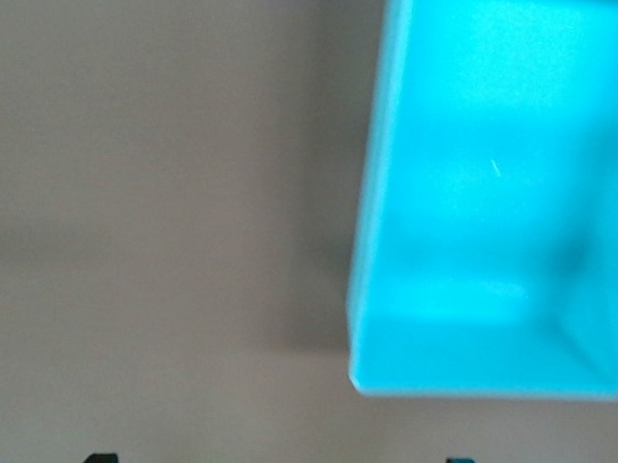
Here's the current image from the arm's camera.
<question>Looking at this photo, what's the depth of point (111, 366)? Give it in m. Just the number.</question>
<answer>0.535</answer>
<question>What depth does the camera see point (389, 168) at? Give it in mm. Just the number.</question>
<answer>472</answer>
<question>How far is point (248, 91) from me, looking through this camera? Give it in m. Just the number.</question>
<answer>0.440</answer>
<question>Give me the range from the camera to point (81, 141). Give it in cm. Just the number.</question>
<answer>44.7</answer>
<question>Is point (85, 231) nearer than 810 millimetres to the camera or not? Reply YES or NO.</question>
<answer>YES</answer>
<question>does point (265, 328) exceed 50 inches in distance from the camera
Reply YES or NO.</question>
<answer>NO</answer>
